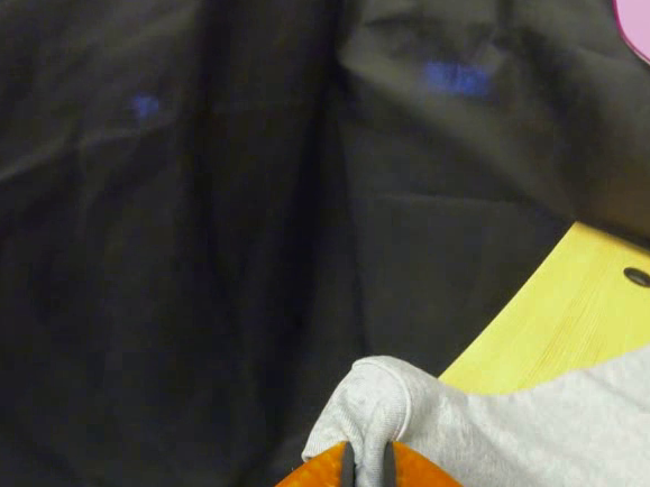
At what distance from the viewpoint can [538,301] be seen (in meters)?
0.360

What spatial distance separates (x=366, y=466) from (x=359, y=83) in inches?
24.50

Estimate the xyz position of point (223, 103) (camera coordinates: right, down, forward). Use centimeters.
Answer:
(-12.3, -19.2, 39.1)

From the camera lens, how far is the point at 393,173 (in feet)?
2.046

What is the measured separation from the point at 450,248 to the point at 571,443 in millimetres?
500

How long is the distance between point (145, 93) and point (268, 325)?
1.455 feet

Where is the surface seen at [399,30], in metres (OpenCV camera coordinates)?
(0.106, -0.418, 0.504)

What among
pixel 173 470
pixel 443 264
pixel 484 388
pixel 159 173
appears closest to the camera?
pixel 484 388

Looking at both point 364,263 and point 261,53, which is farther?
point 364,263

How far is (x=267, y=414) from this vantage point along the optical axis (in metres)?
0.630

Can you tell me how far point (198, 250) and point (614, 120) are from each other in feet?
2.071

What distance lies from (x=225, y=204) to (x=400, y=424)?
15.11 inches

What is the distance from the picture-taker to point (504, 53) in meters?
0.446

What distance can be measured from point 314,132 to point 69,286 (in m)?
0.435

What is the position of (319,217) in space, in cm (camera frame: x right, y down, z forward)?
(-1.1, -5.4, 64.8)

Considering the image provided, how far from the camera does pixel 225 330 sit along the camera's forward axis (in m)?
0.498

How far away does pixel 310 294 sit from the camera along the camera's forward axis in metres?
0.685

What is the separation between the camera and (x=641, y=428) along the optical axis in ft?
0.515

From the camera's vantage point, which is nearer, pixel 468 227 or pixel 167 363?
pixel 167 363

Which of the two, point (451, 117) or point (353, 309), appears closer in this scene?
point (451, 117)

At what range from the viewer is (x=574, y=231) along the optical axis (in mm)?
507

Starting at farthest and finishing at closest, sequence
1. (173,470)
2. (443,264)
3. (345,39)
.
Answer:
(443,264), (345,39), (173,470)

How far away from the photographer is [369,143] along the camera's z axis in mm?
614
